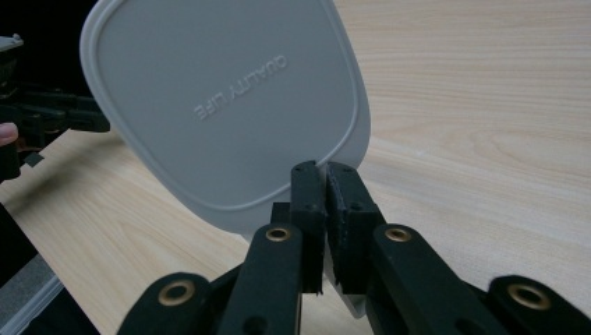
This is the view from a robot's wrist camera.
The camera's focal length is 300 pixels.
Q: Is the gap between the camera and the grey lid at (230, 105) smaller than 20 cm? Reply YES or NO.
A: YES
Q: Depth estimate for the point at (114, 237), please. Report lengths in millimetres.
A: approximately 288 mm
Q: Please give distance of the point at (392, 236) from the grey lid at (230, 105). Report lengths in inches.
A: approximately 2.4 in
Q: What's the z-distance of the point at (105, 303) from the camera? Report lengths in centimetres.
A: approximately 24.2 cm
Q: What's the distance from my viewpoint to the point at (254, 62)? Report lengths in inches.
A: approximately 3.6 in
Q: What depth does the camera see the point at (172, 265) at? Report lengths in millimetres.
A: approximately 244 mm
